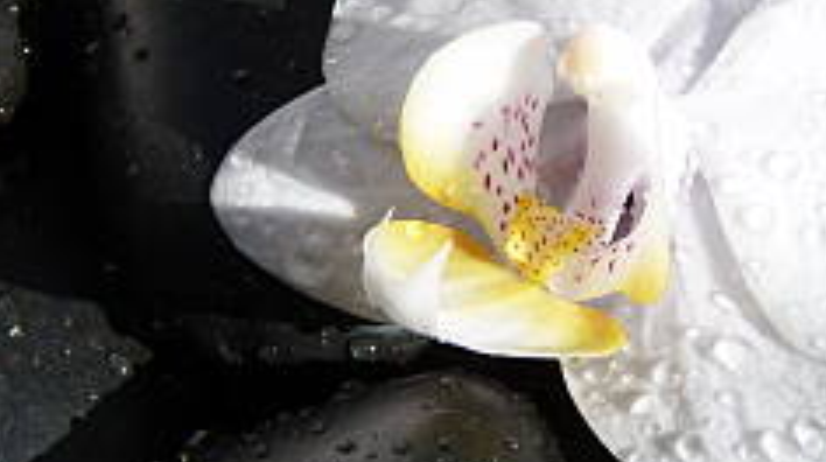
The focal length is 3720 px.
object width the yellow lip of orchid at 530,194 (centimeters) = 2.5
